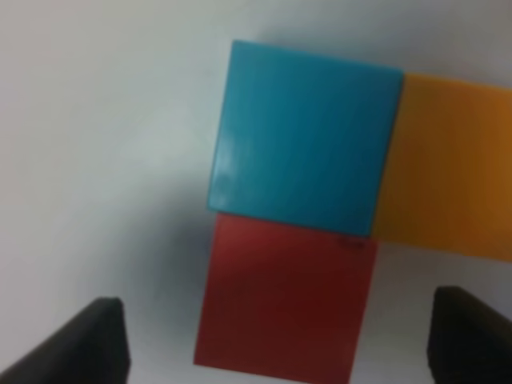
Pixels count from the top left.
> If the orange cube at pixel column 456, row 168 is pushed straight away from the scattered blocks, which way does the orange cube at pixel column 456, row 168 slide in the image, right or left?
right
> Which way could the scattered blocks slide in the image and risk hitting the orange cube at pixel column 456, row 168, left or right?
right
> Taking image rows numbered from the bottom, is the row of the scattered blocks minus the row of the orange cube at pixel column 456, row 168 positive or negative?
negative
